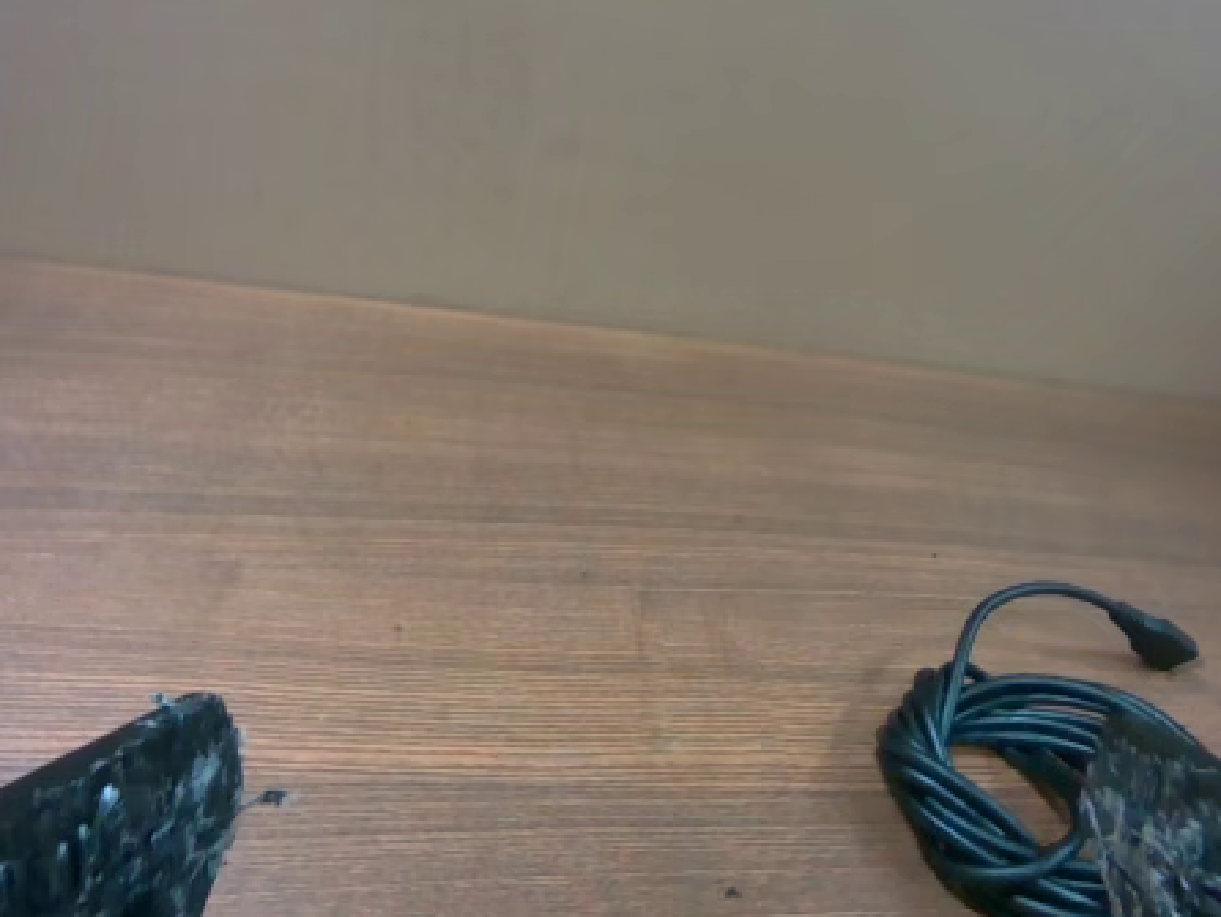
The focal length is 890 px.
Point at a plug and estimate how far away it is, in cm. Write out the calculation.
Pixel: (1162, 647)
Opposite edges: (1119, 602), (1181, 664)
Apparent size = √((1181 − 1119)² + (664 − 602)²) = 88 px
Real size ≈ 3.9 cm
Depth = focal length × real size / apparent size = 890 × 3.9 / 88 = 39.4 cm
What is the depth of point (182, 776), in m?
0.084
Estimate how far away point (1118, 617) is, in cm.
40.6
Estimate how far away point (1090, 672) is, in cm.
40.0
